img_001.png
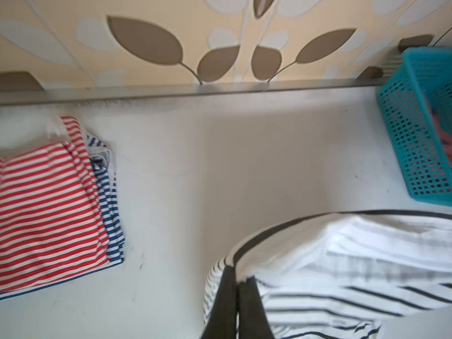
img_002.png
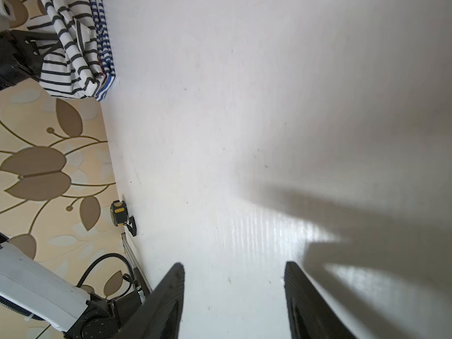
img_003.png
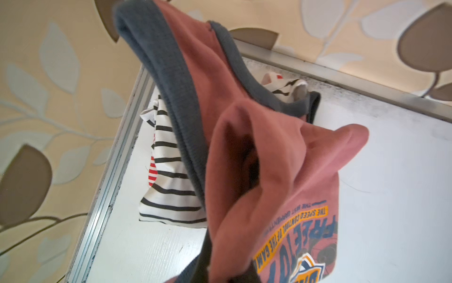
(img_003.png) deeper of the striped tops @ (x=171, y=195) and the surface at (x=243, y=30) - The surface at (x=243, y=30).
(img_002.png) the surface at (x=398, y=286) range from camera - 2.6 inches.
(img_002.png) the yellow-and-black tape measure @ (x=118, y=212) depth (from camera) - 21.1 inches.
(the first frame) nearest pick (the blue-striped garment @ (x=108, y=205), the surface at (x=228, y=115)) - The blue-striped garment @ (x=108, y=205).
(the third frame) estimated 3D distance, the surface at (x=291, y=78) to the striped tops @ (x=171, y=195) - 10.1 inches.
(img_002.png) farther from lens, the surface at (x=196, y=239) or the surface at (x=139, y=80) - The surface at (x=139, y=80).
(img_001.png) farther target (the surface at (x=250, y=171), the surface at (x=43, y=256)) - The surface at (x=250, y=171).
